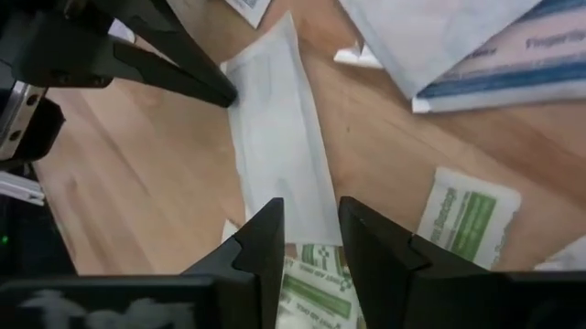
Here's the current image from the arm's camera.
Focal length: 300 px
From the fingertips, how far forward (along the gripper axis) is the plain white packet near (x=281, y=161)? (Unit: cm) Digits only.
2.1
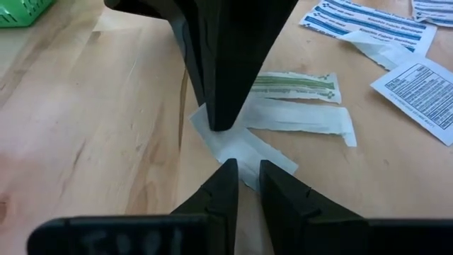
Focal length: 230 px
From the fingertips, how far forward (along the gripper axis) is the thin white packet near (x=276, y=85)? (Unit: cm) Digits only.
4.9
